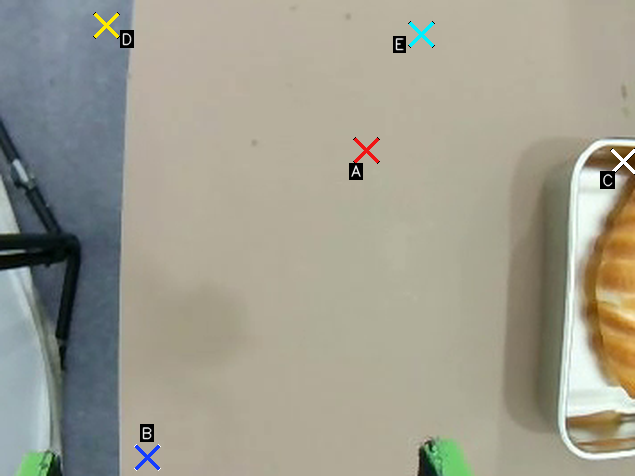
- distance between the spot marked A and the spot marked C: 0.165 metres.
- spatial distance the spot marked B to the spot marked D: 1.055 metres.
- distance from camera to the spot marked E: 0.387 metres.
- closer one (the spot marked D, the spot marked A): The spot marked A.
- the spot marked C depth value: 0.380 metres.
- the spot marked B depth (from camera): 0.376 metres.
